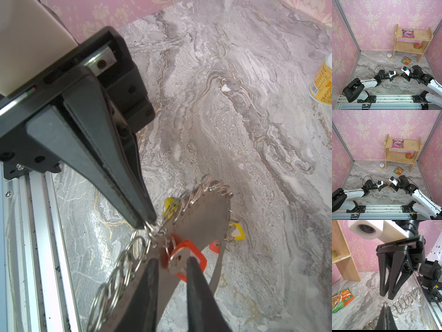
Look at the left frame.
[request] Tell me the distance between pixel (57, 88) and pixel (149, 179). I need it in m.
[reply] 0.23 metres
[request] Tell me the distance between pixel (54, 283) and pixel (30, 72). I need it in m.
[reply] 0.28 metres
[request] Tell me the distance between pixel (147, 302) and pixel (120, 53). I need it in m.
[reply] 0.13 metres
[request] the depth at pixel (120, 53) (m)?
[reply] 0.12 metres
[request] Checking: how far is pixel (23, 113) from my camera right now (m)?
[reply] 0.10 metres
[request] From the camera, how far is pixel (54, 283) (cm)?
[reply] 28 centimetres
